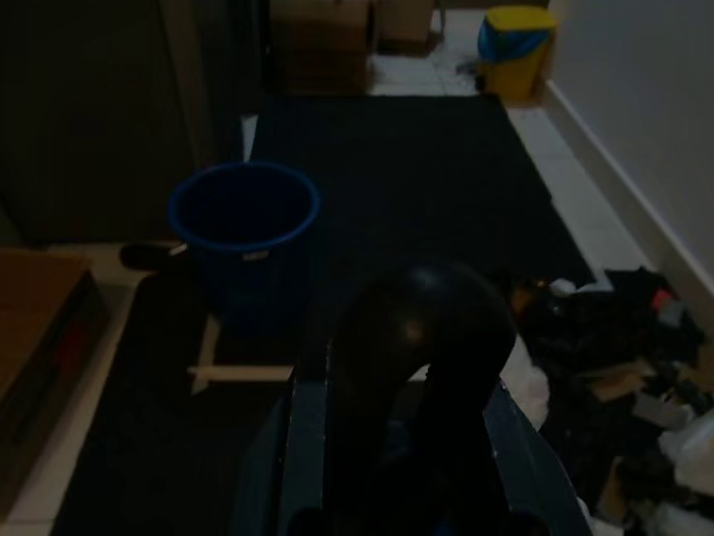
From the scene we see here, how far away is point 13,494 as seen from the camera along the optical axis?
2.538 ft

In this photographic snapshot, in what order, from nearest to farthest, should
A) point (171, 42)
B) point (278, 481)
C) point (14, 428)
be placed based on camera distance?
point (278, 481)
point (14, 428)
point (171, 42)

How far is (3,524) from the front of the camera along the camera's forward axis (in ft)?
2.45

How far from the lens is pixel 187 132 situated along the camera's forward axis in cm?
101.4

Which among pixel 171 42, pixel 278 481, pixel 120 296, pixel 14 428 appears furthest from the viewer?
pixel 120 296

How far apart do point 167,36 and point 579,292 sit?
918 millimetres

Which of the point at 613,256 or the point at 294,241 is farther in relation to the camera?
the point at 613,256

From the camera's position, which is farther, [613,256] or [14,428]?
[613,256]

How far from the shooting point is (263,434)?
0.07 metres

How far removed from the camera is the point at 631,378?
97.1 centimetres

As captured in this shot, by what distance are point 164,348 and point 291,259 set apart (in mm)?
325

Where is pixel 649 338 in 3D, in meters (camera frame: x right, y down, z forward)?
(0.564, 0.137, 0.978)

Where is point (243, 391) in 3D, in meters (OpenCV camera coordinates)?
(-0.211, 0.227, 0.921)

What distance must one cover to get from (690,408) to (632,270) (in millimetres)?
405

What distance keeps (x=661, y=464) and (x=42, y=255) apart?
3.640 feet

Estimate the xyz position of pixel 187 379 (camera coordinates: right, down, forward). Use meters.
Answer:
(-0.319, 0.210, 0.933)

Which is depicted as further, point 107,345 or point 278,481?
point 107,345

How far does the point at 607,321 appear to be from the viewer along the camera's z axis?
0.96 meters

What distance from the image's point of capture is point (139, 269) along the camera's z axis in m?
1.14

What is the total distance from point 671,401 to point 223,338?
85.3cm

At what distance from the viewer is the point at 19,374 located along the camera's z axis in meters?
0.76

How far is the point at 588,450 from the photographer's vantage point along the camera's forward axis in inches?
33.14

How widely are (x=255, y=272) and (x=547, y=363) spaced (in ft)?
1.86
